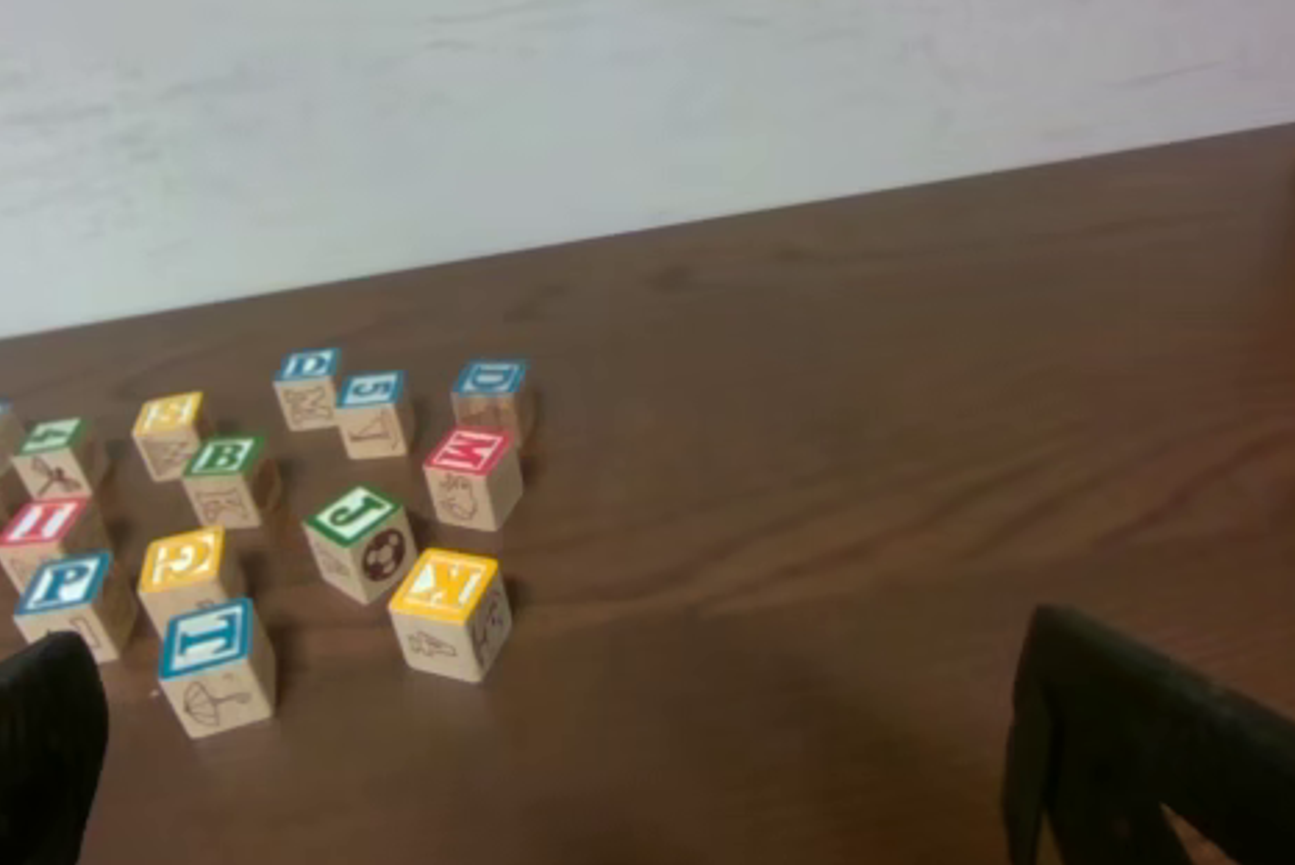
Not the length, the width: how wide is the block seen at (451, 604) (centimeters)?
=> Roughly 4.2 cm
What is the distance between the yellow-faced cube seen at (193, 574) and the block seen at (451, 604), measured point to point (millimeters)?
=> Roughly 104 mm
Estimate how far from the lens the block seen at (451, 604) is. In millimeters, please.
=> Roughly 300 mm
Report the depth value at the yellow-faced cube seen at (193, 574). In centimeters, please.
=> Roughly 33.3 cm
